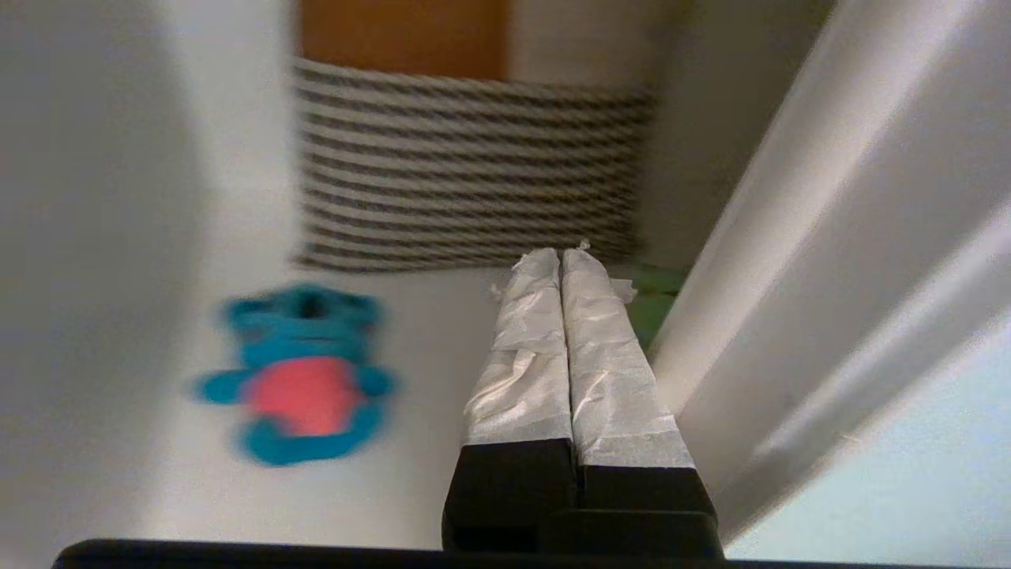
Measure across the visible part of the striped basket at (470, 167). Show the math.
True size: about 21.0 cm
Endpoints: (462, 266), (478, 80)
Apparent size = sqrt((478 - 462)^2 + (266 - 80)^2) = 187 px
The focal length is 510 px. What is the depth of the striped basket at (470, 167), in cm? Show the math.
Depth = focal length * true size / apparent size = 510 * 21.0 / 187 = 57.3 cm
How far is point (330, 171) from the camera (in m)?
0.555
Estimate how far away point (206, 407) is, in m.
0.449
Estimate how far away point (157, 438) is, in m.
0.402
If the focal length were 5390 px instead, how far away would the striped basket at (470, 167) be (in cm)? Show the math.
Depth = focal length * true size / apparent size = 5390 * 21.0 / 187 = 605.3 cm
